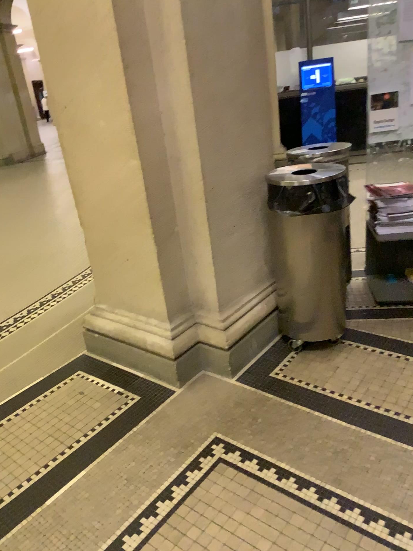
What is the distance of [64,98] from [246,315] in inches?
53.5

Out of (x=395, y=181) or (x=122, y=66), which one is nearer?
(x=122, y=66)

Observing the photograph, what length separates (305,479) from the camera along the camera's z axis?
5.50ft

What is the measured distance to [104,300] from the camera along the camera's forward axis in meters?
2.53

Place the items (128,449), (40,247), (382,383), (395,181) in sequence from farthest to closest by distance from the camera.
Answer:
1. (40,247)
2. (395,181)
3. (382,383)
4. (128,449)

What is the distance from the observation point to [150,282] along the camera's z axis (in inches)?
87.2

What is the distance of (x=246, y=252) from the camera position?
7.94ft

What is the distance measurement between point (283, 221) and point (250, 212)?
0.71 feet

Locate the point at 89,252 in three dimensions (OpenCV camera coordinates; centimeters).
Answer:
(-62, -12, 244)

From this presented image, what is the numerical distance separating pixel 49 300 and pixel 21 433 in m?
1.54

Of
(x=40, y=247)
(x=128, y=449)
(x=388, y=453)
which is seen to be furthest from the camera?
(x=40, y=247)

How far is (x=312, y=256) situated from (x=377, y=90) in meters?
1.19

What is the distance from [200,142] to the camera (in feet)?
6.60

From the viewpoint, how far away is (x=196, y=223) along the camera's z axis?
2.16 m

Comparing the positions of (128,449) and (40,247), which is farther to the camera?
(40,247)

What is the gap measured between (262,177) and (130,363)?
1.19 meters

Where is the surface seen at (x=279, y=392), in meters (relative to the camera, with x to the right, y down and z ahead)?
(0.34, 0.54, 2.17)

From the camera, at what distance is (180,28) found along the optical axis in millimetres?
1802

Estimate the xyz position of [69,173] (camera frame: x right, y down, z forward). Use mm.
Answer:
(-681, -508, 2296)

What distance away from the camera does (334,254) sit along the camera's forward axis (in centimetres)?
226

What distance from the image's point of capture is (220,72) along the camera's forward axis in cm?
204

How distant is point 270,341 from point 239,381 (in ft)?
1.11

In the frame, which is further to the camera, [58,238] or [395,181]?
[58,238]
